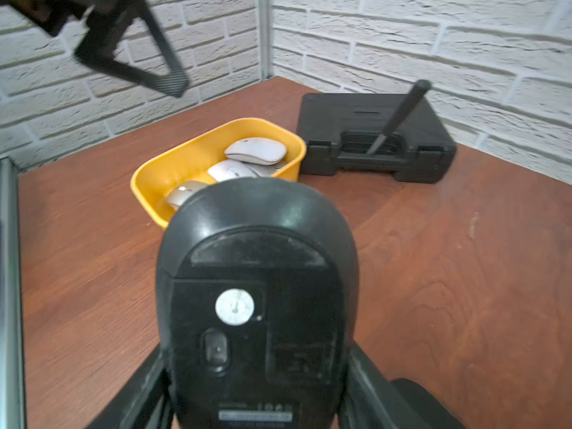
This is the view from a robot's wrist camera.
depth at pixel (x=503, y=188) (cm) = 41.5
distant one of pixel (x=453, y=344), pixel (x=232, y=100) = pixel (x=232, y=100)
pixel (x=483, y=256) range from camera (cm) = 33.0
pixel (x=285, y=61)/pixel (x=8, y=237) closer to camera = pixel (x=8, y=237)
pixel (x=8, y=237) / pixel (x=503, y=188) distance (cm) = 76.6
depth of pixel (x=83, y=300) (cm) = 26.4
